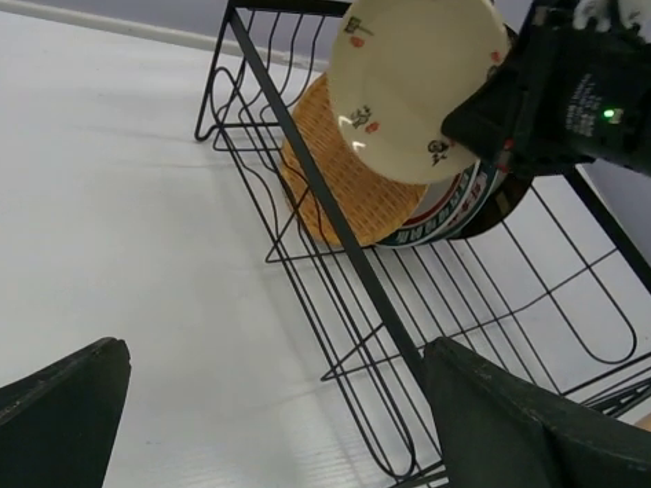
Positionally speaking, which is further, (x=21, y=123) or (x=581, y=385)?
(x=581, y=385)

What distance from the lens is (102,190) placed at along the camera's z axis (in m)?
0.47

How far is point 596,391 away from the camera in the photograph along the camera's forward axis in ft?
2.02

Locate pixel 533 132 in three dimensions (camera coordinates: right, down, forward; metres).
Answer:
(0.118, -0.063, 0.317)

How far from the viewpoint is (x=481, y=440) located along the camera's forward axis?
0.11 metres

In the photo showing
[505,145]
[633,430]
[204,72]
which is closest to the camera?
[633,430]

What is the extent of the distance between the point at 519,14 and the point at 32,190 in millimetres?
692

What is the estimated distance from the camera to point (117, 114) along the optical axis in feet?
1.74

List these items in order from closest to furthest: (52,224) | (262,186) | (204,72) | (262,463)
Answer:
1. (262,463)
2. (52,224)
3. (262,186)
4. (204,72)

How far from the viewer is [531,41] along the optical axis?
306mm

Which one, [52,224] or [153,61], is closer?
[52,224]

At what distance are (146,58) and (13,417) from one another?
0.58 metres

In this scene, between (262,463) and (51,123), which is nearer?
(262,463)

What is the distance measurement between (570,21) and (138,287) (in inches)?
13.74

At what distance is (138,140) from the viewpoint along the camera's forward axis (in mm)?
524

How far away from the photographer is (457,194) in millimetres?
494

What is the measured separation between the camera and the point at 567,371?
61.3 centimetres

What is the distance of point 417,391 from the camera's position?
0.50 meters

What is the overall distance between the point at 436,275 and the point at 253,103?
286mm

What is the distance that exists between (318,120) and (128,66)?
21.6cm

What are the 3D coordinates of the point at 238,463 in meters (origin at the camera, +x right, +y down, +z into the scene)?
(-0.065, 0.165, 0.390)

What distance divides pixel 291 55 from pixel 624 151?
478 mm

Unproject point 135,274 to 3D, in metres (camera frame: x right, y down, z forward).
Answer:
(-0.159, 0.025, 0.441)
